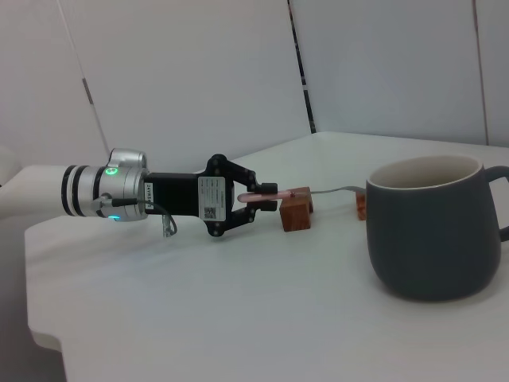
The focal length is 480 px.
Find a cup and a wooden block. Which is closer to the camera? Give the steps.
Cup: at (435, 238), depth: about 32.4 cm
Wooden block: at (296, 210), depth: about 51.2 cm
Comparison: 32.4 < 51.2
Closer: cup
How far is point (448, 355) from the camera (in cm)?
28.9
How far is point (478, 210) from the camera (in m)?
0.323
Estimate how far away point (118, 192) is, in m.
0.519
